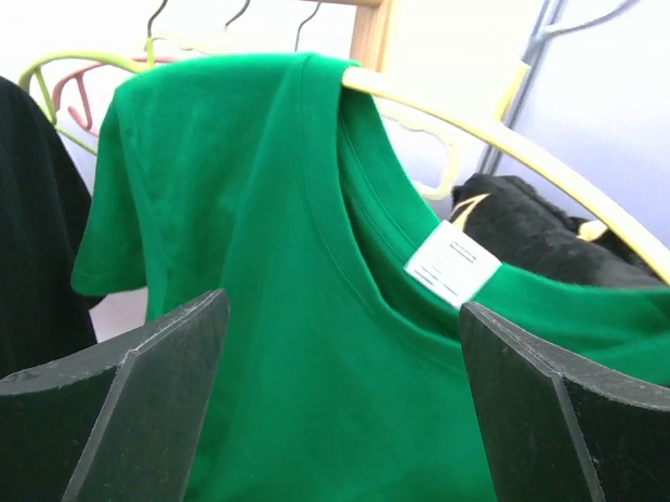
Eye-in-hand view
Question: Work out how far point [78, 309] is from the camera's viewpoint.
Answer: Around 15.8 in.

Question: How far is point [268, 131] away from point [349, 288]?
Answer: I'd say 3.4 in.

Question: What's the camera's distance to point [186, 127]?
Answer: Close to 8.9 in.

Question: Camera distance of point [389, 243]?
Answer: Approximately 7.6 in.

